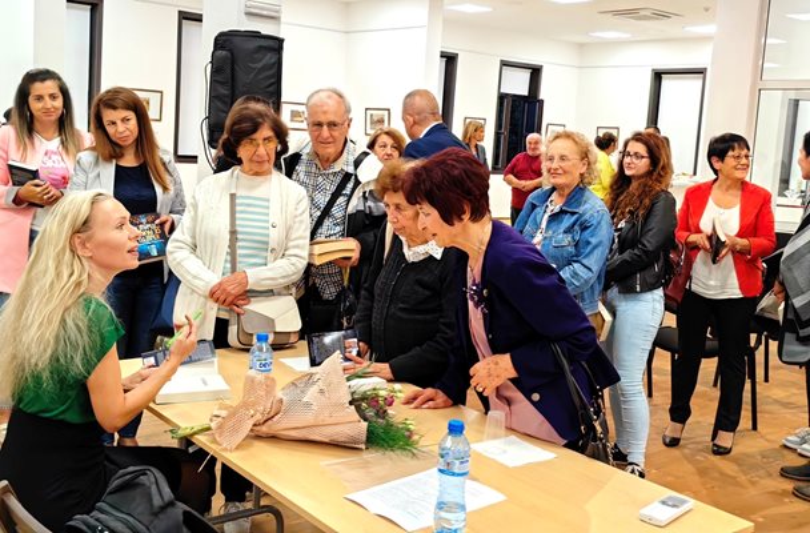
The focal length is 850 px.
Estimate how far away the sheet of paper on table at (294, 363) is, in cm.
315.6
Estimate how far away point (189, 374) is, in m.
2.838
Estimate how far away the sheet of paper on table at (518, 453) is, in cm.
239.1
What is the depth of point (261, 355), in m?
2.826
